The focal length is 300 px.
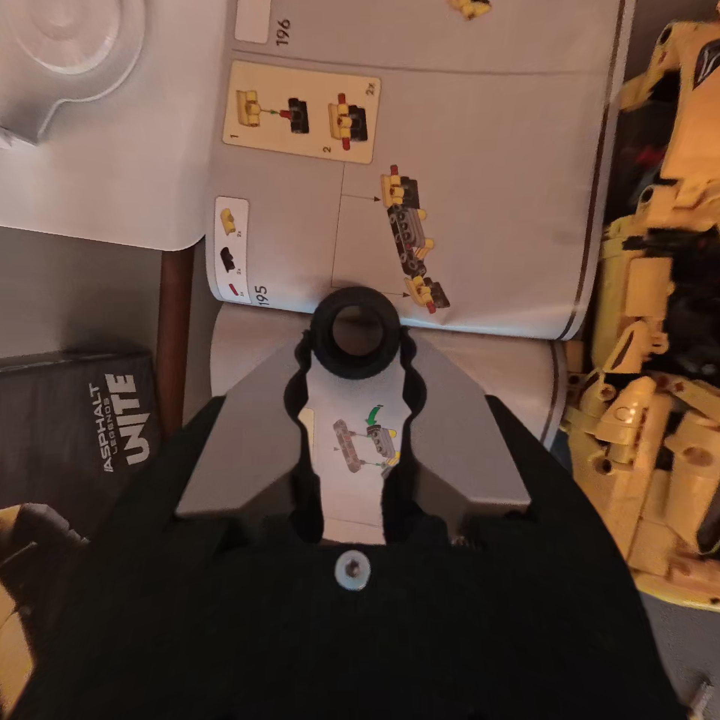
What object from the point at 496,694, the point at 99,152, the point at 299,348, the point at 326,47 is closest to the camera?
the point at 496,694

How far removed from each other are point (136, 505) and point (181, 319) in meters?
0.154

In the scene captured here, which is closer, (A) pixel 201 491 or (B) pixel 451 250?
(A) pixel 201 491

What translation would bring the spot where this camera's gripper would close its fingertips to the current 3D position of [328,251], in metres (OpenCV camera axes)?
(-0.016, -0.040, 0.001)

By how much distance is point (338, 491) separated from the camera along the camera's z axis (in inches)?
7.43

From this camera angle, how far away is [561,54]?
0.143 metres

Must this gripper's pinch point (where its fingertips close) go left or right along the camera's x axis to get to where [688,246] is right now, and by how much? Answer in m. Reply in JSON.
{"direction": "right", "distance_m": 0.128}

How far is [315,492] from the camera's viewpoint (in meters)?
0.190

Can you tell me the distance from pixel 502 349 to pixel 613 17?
160mm

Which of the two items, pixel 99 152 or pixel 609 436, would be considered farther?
pixel 99 152

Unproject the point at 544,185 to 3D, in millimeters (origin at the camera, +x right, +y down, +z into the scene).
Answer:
(91, -86, 149)

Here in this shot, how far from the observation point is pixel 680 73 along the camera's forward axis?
12.3cm

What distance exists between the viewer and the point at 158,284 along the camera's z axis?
0.610 feet

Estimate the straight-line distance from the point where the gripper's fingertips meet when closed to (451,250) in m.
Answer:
0.063

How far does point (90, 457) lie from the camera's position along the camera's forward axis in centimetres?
15.3

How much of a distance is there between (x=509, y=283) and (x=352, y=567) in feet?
0.484

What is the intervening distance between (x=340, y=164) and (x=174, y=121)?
0.099 m

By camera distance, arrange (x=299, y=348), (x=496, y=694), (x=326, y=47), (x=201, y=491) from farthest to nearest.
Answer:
(x=326, y=47) → (x=299, y=348) → (x=201, y=491) → (x=496, y=694)

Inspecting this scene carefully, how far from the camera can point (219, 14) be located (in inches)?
6.12

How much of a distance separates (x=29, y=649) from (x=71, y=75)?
0.277 metres

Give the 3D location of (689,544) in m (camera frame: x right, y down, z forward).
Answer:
(0.135, 0.076, 0.124)

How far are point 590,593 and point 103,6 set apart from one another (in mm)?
293

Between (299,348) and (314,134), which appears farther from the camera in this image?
(314,134)

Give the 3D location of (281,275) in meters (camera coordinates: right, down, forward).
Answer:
(-0.040, -0.043, 0.155)

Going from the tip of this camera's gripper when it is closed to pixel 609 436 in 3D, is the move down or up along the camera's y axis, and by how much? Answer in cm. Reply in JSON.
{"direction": "down", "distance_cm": 4.7}

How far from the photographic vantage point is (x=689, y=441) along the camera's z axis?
4.62 inches

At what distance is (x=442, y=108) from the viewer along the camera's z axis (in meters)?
0.150
